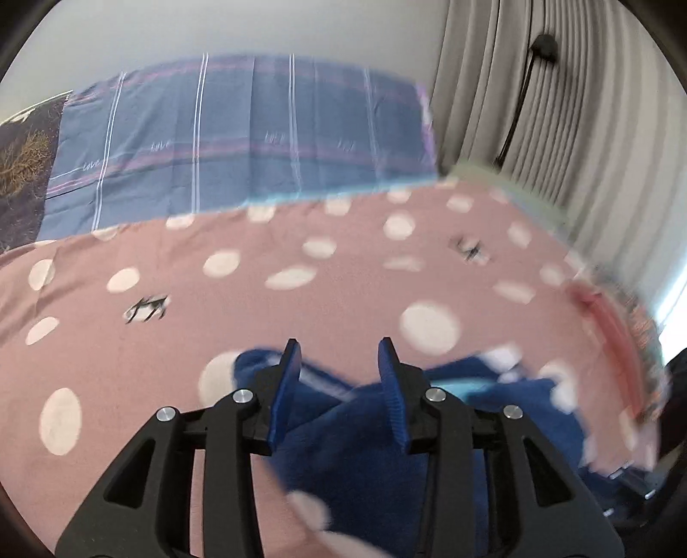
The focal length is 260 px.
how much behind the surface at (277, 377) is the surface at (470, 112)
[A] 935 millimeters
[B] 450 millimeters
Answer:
A
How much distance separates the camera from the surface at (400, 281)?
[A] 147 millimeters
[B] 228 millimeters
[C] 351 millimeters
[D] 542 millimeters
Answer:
C
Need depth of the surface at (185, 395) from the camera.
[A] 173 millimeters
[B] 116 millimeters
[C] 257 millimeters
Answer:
A
